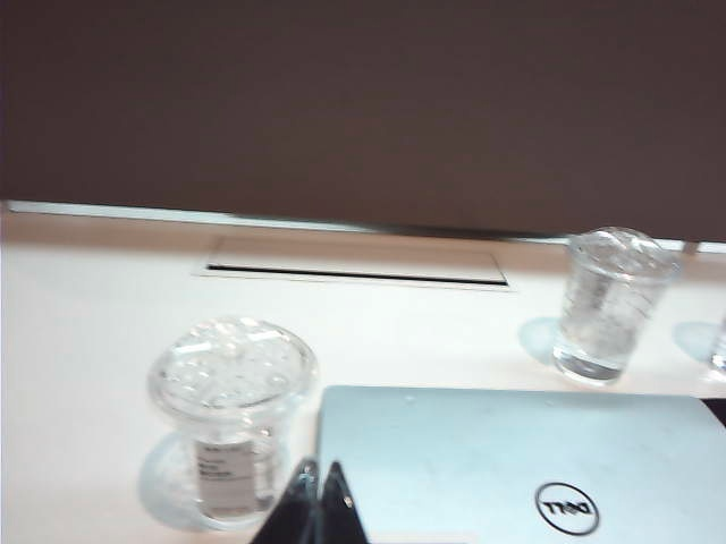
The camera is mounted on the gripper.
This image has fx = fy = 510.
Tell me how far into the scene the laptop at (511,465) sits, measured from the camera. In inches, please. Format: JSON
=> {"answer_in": 14.4}
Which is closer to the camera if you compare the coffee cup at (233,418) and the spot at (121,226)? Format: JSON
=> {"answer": "coffee cup at (233,418)"}
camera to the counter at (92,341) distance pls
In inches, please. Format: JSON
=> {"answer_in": 19.1}
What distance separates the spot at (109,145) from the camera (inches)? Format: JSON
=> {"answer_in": 26.9}
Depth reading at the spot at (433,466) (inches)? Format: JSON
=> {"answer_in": 14.1}
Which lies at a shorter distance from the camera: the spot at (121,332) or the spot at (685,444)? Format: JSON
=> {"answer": "spot at (685,444)"}
